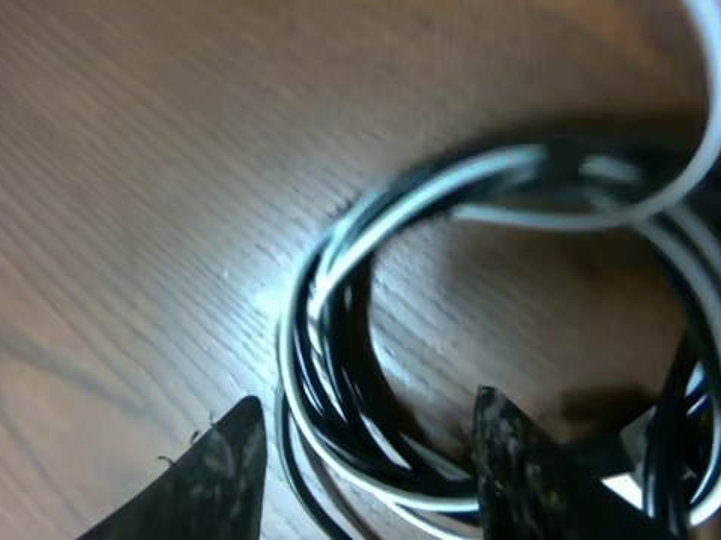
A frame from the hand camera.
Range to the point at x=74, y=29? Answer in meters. 0.163 m
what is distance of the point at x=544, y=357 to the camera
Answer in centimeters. 13.3 cm
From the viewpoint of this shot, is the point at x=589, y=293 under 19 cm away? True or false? True
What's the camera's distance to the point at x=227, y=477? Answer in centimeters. 7.1 cm
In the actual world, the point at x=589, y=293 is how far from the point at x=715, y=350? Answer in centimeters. 2.9 cm
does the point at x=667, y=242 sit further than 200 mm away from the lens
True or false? False
